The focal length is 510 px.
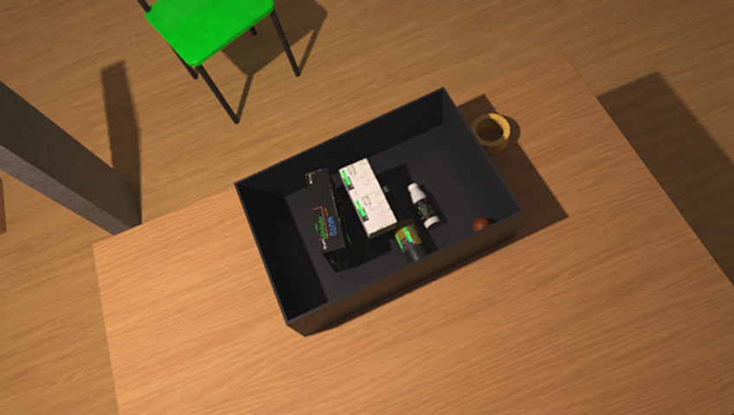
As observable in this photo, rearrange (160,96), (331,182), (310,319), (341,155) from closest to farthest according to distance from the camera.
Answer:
1. (310,319)
2. (331,182)
3. (341,155)
4. (160,96)

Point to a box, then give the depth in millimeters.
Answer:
(330, 220), 1236 millimeters

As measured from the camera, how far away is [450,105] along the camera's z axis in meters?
1.334

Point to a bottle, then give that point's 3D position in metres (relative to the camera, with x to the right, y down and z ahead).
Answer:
(424,207), at (0.152, -0.001, 1.350)

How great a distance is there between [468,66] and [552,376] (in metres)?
1.608

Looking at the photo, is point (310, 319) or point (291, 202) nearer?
point (310, 319)

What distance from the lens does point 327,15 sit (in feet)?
8.687

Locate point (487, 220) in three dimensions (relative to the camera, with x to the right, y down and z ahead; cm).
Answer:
(30.8, 3.4, 131.0)

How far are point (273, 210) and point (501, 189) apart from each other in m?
0.630

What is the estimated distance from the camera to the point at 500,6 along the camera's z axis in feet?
8.246

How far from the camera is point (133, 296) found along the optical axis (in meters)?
1.415

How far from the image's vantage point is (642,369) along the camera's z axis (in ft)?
3.831

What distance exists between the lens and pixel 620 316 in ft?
3.999

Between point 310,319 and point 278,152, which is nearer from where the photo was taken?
point 310,319

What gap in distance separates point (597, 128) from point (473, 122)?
34.4cm

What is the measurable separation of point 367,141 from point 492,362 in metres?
0.651

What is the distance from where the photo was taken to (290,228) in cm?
142.6

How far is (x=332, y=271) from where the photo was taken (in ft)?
4.460

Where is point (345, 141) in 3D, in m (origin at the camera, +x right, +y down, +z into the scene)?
(-0.056, -0.175, 1.356)
